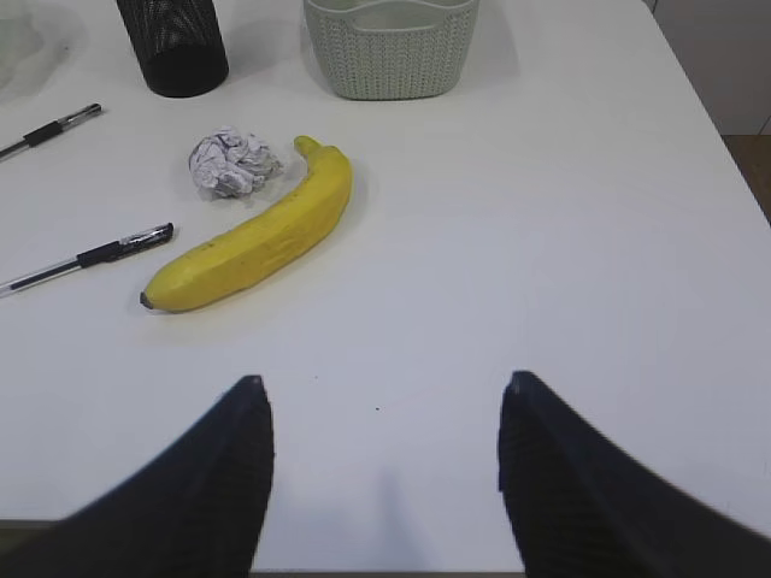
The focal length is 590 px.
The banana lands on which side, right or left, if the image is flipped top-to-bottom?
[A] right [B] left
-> B
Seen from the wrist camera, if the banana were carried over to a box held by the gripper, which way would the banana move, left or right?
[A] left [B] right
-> B
